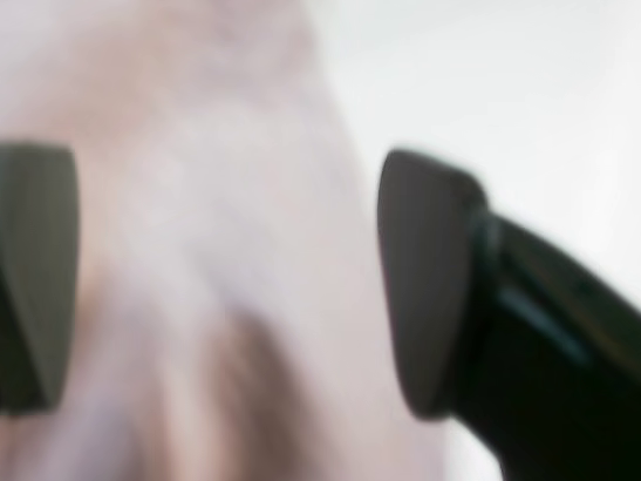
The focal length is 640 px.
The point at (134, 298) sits 6.0 inches from the camera.
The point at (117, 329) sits 5.8 inches from the camera.
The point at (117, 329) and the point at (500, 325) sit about 3.8 inches from each other.
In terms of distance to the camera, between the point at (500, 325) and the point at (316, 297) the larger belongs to the point at (316, 297).
